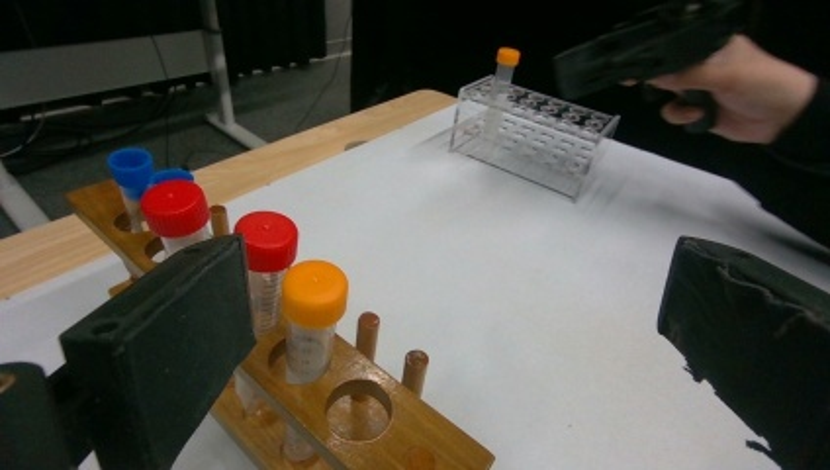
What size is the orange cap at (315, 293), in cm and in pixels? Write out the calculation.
Real span ≈ 2.1 cm
Edge pixels: (315, 261), (315, 328)
Span in pixels = 328 − 261 = 67 px
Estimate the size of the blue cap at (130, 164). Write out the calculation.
Real span ≈ 2.2 cm
Edge pixels: (130, 147), (130, 196)
Span in pixels = 196 − 147 = 49 px
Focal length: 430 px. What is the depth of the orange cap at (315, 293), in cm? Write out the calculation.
Distance = focal length × real span / span in pixels = 430 × 2.1 / 67 = 13.5 cm
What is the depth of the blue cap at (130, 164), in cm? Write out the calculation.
Distance = focal length × real span / span in pixels = 430 × 2.2 / 49 = 19.3 cm
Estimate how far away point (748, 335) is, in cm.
6.7
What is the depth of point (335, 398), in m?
0.151
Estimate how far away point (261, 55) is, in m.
2.282
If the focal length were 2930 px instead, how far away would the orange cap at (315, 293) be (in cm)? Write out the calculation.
Distance = focal length × real span / span in pixels = 2930 × 2.1 / 67 = 91.8 cm
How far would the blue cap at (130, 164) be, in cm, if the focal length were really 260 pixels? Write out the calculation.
Distance = focal length × real span / span in pixels = 260 × 2.2 / 49 = 11.7 cm
